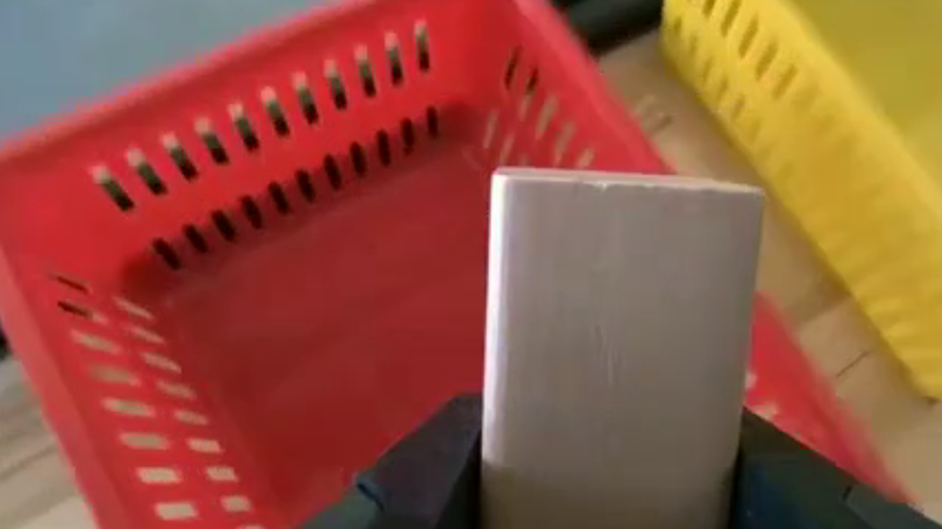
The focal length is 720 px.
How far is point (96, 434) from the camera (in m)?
0.12
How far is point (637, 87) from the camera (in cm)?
20.6
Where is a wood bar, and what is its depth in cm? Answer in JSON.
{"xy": [618, 410], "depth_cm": 8.1}
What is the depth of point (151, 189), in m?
0.15
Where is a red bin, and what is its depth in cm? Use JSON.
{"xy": [231, 322], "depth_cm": 17.3}
